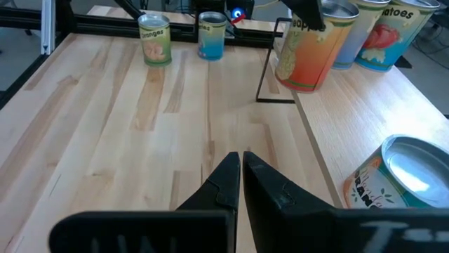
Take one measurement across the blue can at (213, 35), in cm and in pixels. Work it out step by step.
Actual span ~ 6.1 cm
Opposite edges: (199, 35), (224, 36)
Span in the image = sqrt((224 - 199)**2 + (36 - 35)**2) = 25 px
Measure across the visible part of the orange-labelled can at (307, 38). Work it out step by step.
Actual span ~ 6.2 cm
Opposite edges: (289, 29), (337, 54)
Span in the image = sqrt((337 - 289)**2 + (54 - 29)**2) = 54 px
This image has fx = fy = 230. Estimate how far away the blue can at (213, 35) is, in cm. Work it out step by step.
Distance = focal length * actual span / span in the image = 230 * 6.1 / 25 = 56.1 cm
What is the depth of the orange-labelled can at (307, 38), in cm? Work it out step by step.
Distance = focal length * actual span / span in the image = 230 * 6.2 / 54 = 26.4 cm
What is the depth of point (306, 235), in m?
0.045
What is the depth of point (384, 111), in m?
0.293
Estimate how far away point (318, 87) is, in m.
0.302
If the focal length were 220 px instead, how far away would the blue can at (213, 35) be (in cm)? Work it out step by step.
Distance = focal length * actual span / span in the image = 220 * 6.1 / 25 = 53.7 cm
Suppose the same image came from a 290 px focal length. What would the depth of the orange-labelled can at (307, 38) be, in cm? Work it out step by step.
Distance = focal length * actual span / span in the image = 290 * 6.2 / 54 = 33.3 cm
